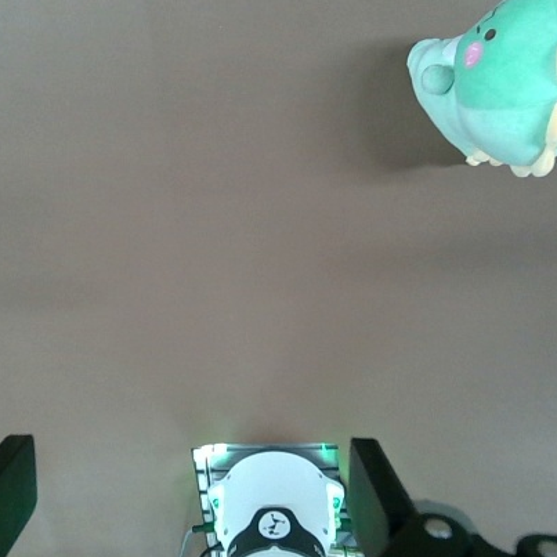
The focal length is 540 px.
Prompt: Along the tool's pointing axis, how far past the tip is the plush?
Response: 8.6 inches.

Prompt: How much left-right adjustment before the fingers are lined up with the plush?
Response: Right 8.2 inches.

